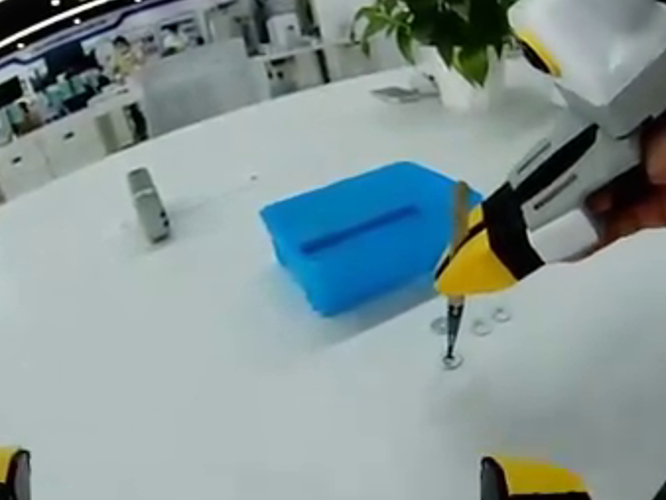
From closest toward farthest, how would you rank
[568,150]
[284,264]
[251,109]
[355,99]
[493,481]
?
1. [493,481]
2. [568,150]
3. [284,264]
4. [355,99]
5. [251,109]

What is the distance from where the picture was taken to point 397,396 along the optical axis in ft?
0.82

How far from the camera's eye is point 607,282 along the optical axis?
0.30 meters

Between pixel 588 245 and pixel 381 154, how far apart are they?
46.4cm

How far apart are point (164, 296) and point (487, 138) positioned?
1.691 ft

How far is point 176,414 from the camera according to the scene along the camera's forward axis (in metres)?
0.26

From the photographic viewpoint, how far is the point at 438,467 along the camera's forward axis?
202 mm

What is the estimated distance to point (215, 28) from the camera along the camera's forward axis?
3.29 metres

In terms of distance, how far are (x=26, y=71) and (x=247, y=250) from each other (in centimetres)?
591.8

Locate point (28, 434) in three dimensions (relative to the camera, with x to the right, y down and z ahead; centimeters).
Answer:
(-23.3, 14.9, 23.8)

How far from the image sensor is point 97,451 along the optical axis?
22.7 centimetres

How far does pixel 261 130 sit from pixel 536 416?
77.0 cm

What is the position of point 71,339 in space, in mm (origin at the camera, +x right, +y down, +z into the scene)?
(-249, 89, 337)

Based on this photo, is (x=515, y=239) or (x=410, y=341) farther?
(x=410, y=341)

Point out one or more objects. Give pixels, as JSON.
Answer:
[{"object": "blue container", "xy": [365, 237]}]

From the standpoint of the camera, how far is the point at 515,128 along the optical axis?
631 millimetres

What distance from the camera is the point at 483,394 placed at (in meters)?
0.24

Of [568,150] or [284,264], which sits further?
[284,264]
